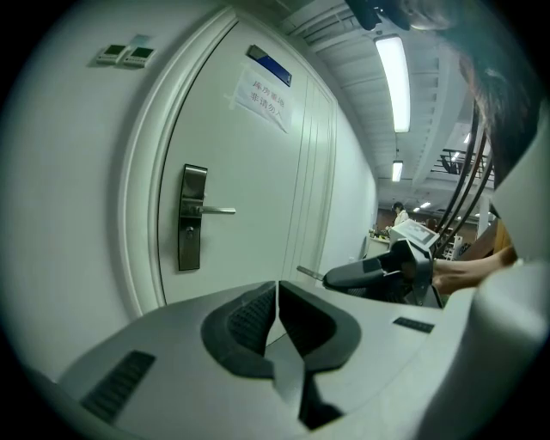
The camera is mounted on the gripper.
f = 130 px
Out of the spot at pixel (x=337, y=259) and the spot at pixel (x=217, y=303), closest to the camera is the spot at pixel (x=217, y=303).
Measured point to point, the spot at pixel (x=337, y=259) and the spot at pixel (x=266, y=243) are 116.4 centimeters apart.
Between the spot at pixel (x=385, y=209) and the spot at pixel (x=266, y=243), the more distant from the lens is the spot at pixel (x=385, y=209).
